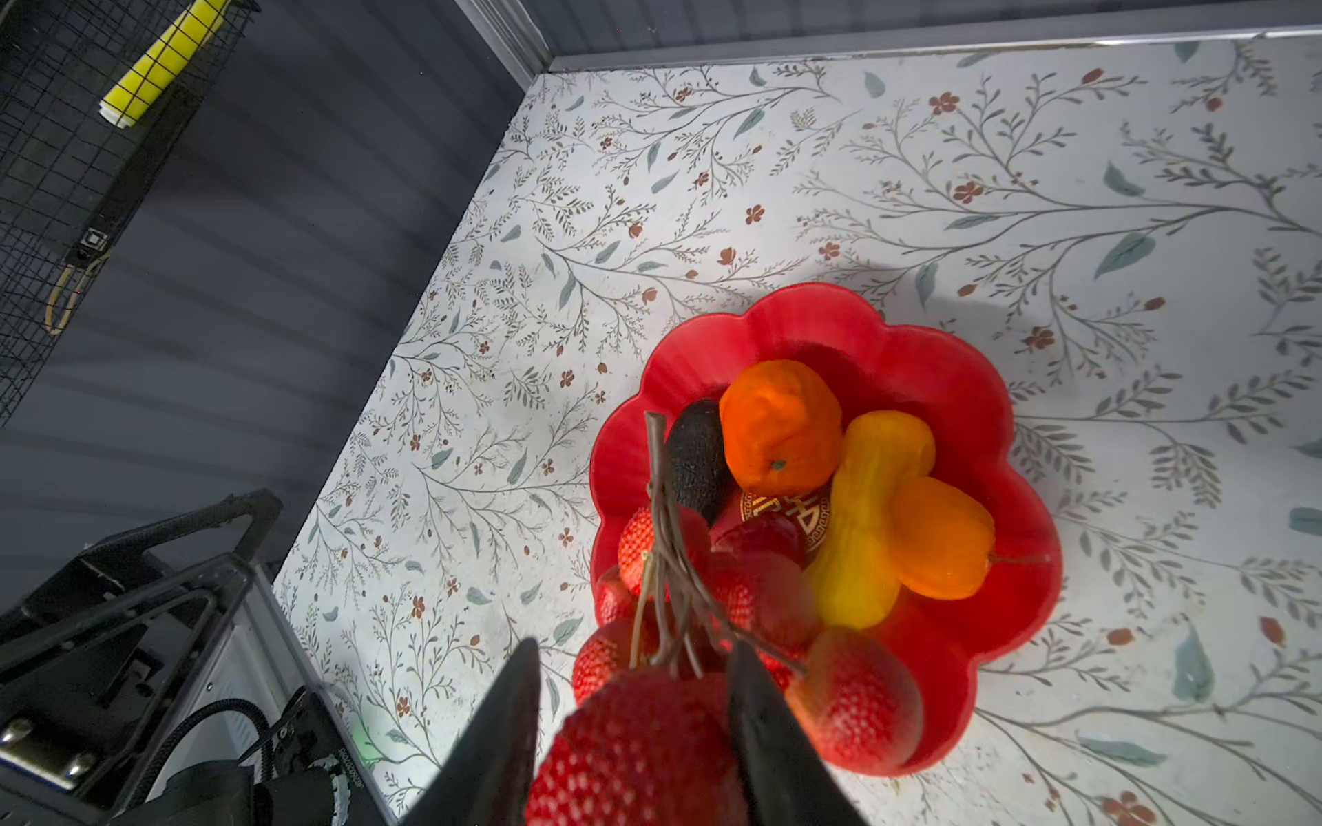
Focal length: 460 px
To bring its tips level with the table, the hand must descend 9 in.
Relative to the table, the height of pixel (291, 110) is 7 in.
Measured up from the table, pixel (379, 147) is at 4 in.
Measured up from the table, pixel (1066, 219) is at 0 in.
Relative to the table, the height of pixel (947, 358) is 2 in.
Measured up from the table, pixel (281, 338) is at 4 in.
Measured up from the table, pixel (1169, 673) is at 0 in.
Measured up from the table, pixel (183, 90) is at 11 in.
